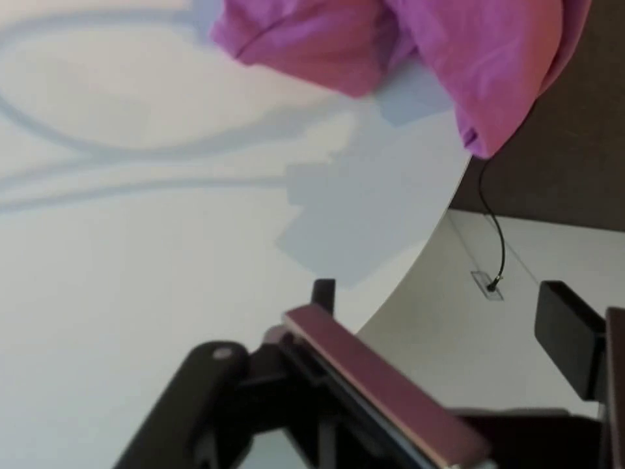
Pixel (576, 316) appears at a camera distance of 13 cm.
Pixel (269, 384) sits 11 cm from the camera.
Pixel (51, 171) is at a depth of 28 cm.
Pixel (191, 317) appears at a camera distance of 41 cm.
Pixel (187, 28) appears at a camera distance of 25 cm.
